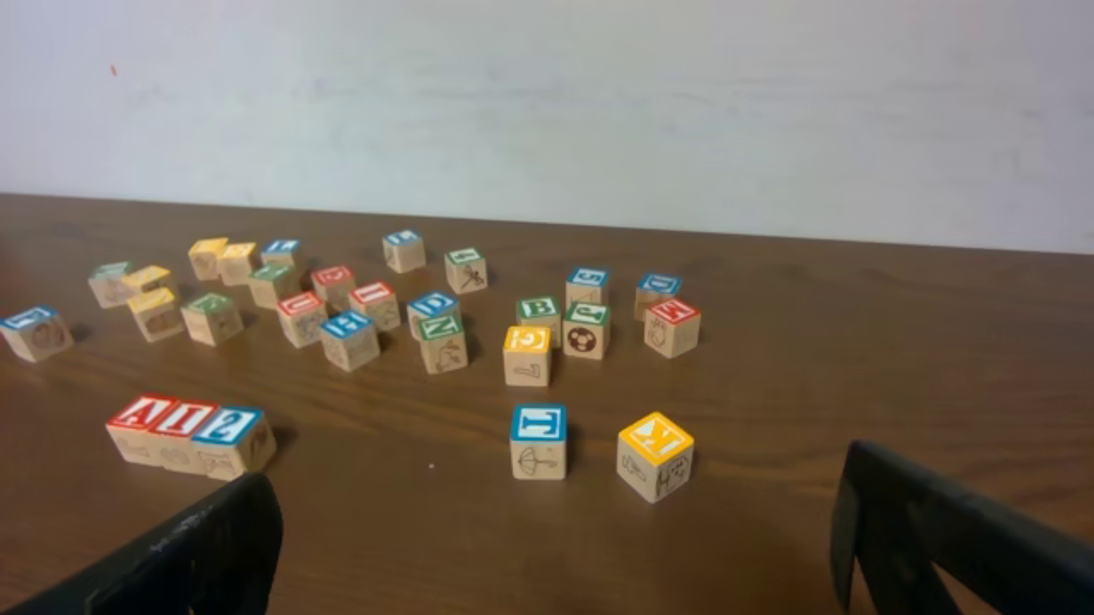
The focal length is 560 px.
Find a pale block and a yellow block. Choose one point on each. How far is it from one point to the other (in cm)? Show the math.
Pale block: at (233, 443), depth ≈ 30.4 cm
Yellow block: at (655, 436), depth ≈ 29.8 cm
Difference across the image ≈ 23.1 cm
Depth difference = 30.4 - 29.8 = 0.6 cm
Total distance = sqrt(difference across the image^2 + depth difference^2) = sqrt(23.1^2 + 0.6^2) = 23.1 cm
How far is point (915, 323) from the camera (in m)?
0.437
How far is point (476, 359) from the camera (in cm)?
41.5
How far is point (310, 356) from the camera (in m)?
0.424
